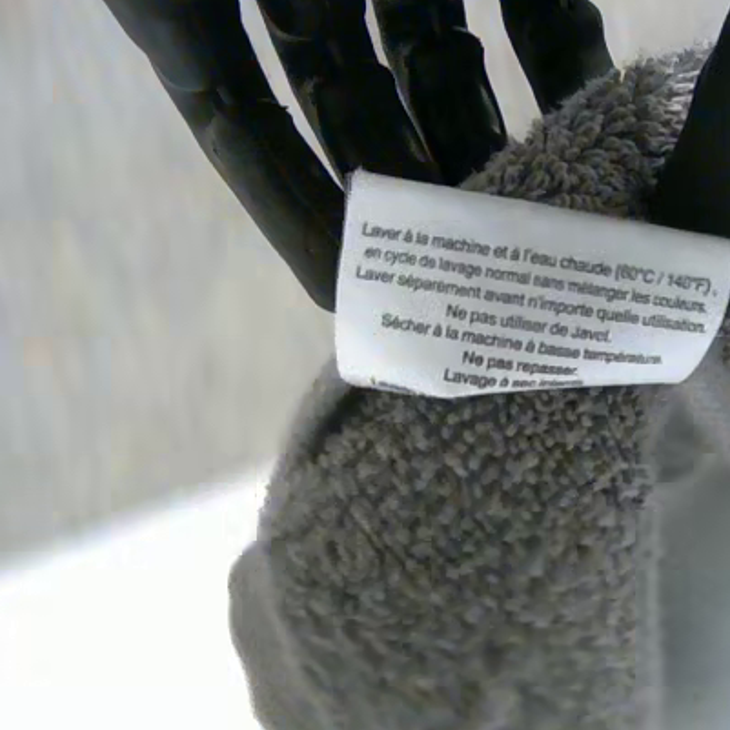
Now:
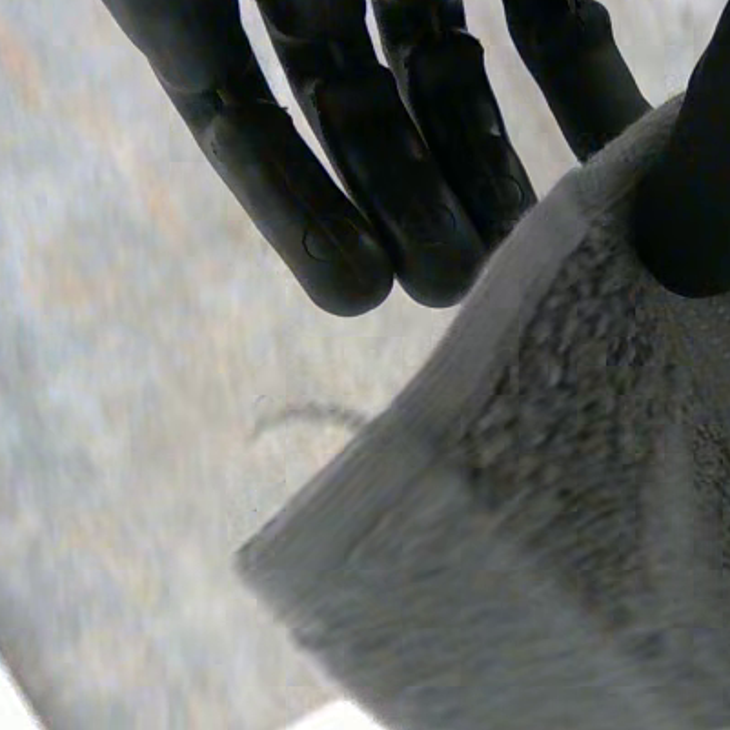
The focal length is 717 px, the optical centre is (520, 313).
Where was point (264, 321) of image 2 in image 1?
[28, 175]
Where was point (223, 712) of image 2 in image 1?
out of view
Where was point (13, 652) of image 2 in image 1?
out of view
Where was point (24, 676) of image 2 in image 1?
out of view
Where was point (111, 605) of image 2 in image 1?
out of view
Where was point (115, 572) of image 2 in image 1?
out of view
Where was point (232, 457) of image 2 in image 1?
out of view
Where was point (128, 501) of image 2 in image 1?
out of view
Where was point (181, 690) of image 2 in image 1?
out of view
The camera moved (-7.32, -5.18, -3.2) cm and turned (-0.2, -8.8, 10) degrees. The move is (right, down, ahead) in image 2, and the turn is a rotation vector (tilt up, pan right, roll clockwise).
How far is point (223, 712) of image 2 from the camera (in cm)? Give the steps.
Match in image 1: out of view, so can't triangulate
Depth: about 59.0 cm
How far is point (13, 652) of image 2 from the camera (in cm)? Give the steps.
Match in image 1: out of view, so can't triangulate
Depth: about 55.4 cm
